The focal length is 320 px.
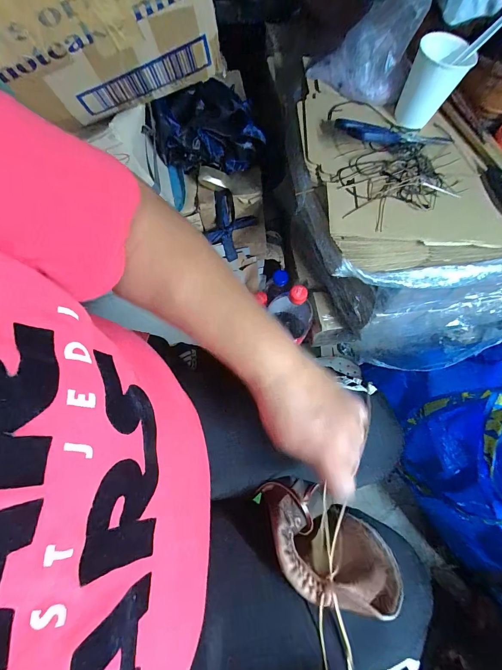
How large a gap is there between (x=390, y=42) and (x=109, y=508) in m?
0.594

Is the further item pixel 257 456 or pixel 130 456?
pixel 257 456

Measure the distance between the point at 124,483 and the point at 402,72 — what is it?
578 mm

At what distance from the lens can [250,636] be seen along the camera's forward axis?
267 mm

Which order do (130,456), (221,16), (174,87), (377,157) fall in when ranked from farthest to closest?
1. (221,16)
2. (377,157)
3. (174,87)
4. (130,456)

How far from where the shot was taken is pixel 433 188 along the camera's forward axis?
0.429 meters

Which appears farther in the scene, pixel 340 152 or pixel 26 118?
pixel 340 152

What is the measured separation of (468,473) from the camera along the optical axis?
514mm

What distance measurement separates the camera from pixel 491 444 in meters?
0.387

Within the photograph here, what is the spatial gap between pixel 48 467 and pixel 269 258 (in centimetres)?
58.8

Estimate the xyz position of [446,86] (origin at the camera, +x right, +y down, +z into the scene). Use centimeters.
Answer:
(25.5, -32.4, 41.8)

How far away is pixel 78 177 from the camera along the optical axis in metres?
0.224

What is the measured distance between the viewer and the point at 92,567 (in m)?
0.147

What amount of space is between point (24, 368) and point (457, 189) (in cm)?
52.0

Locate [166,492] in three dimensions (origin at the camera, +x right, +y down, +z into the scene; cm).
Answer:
(-5.3, 9.9, 20.2)

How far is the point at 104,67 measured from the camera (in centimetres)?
34.2

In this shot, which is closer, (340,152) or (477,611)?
(340,152)

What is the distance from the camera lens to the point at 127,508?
0.553 feet

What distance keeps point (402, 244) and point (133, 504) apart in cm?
40.7

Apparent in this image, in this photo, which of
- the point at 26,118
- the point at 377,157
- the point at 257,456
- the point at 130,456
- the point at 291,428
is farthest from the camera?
the point at 377,157

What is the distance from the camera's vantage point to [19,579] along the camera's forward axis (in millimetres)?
126

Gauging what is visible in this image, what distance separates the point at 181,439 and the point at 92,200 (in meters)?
0.188

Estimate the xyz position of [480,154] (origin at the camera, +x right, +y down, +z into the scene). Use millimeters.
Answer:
(324, -255, 452)
